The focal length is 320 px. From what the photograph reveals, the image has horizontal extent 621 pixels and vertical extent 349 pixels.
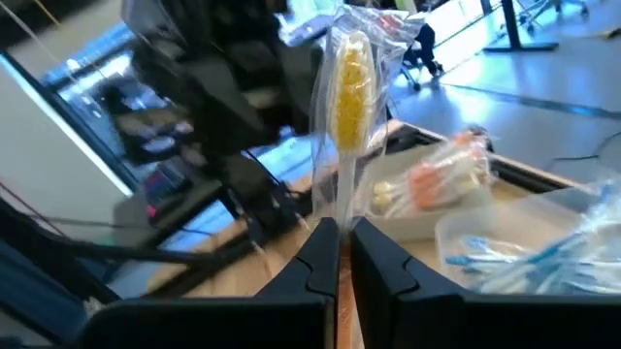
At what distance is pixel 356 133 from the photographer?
8.7 centimetres

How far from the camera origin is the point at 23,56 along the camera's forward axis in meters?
2.80

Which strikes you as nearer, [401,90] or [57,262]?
[57,262]

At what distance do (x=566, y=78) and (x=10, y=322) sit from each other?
4.13 m

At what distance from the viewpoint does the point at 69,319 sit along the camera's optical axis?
2.39m

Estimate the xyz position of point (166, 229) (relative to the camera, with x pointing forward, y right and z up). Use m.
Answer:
(0.851, -0.408, -0.149)

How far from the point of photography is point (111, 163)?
325.1cm

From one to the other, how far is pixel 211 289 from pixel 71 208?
340.2 centimetres

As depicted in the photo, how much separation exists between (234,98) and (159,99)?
6.6cm

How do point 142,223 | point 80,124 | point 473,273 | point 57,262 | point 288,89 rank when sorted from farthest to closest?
1. point 80,124
2. point 142,223
3. point 57,262
4. point 473,273
5. point 288,89

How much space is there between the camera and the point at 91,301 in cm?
59.8

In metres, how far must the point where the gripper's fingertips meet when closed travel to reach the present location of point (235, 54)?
0.16

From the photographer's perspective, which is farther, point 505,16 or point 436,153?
point 505,16

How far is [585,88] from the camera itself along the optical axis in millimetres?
1962

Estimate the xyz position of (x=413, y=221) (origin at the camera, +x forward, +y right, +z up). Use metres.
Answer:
(0.453, 0.139, -0.068)

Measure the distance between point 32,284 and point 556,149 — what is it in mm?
3567

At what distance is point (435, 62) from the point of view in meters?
3.21

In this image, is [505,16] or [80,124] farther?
[80,124]

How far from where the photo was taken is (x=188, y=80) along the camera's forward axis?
18.1cm

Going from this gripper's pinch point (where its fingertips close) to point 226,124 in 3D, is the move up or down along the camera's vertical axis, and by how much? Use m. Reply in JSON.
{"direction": "up", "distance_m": 0.046}

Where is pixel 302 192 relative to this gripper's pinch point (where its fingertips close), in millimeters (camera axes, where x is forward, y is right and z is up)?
(620, -44, -23)

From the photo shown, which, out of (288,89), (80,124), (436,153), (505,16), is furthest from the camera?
(80,124)

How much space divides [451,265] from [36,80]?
12.575ft

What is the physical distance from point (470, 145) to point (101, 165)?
3635 millimetres

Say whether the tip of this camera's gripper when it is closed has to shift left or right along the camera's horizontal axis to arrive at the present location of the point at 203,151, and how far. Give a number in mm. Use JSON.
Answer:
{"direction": "left", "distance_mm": 81}

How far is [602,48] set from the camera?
2.21 meters

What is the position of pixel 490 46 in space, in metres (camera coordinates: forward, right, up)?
(3.151, 1.748, 1.294)
